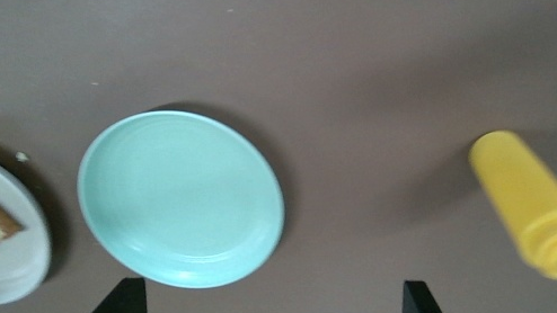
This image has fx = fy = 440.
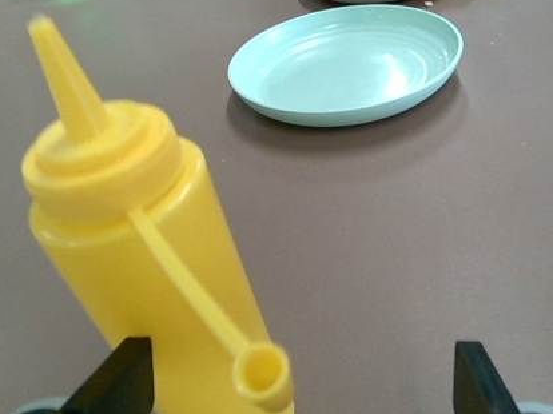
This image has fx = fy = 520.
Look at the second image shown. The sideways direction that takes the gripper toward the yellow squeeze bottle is left.
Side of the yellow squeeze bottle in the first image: right.
